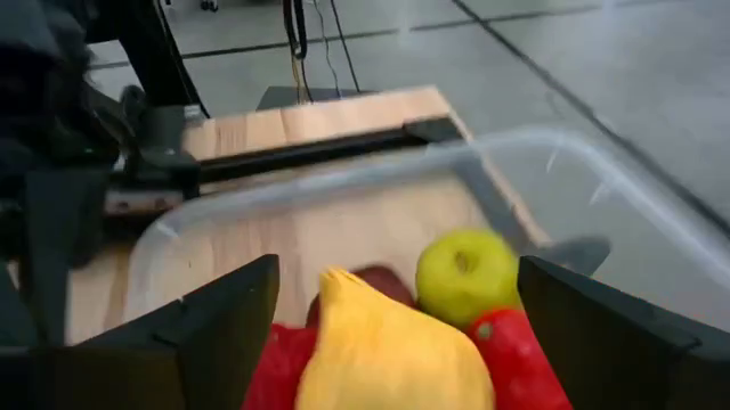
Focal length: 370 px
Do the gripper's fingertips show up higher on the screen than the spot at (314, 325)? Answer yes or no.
yes
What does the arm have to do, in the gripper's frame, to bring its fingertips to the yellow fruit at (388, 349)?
0.1 in to the left, 1.7 in down and 0.5 in forward
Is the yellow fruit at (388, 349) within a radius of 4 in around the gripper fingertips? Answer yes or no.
yes
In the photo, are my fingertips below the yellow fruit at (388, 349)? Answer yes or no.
no
